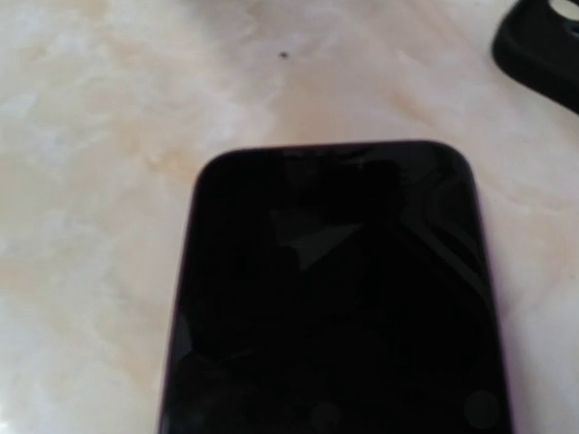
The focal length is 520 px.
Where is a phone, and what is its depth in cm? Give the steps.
Position in the image: (334, 329)
Opposite edges: (177, 297), (493, 297)
Apparent size = 493 - 177 = 316 px
True size ~ 7.0 cm
Distance = focal length * true size / apparent size = 520 * 7.0 / 316 = 11.5 cm
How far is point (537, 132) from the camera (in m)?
0.161
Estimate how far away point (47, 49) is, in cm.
16.3
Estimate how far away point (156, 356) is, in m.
0.115
